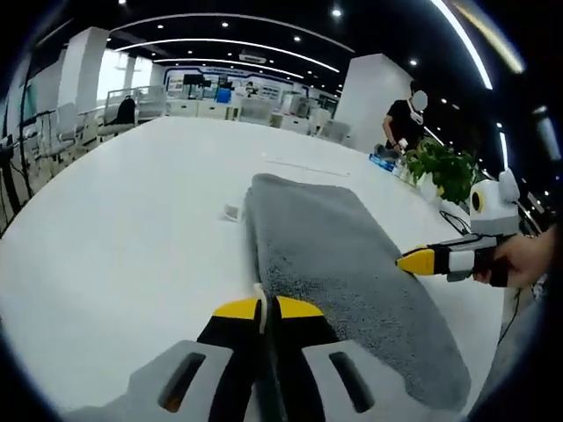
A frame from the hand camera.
Which of the tabletop at (114, 228) and the surface at (208, 149) is at the greater distance from the camera?
The surface at (208, 149), I'd say.
What distance is the small white tag at (230, 213) from the camera at? Report lengths in centimetres.
Around 20.9 centimetres.
What's the range from the camera to the towel at (343, 254)? Report lengths in centimetres.
About 15.9 centimetres.
Distance from camera to the surface at (148, 146) minus distance to the surface at (278, 285): what is it? Report lengths in centimetres.
Just about 21.9 centimetres.
Is the camera more than 5 centimetres away from the surface at (324, 290)? Write 1 for yes and 0 for no.
1
What depth would a depth sensor at the camera report for the surface at (412, 212)? Report lengths in centimetres.
The depth is 38.8 centimetres.
What distance is the surface at (266, 300) from the camera at? Report lengths in centimetres.
It's 11.2 centimetres away.
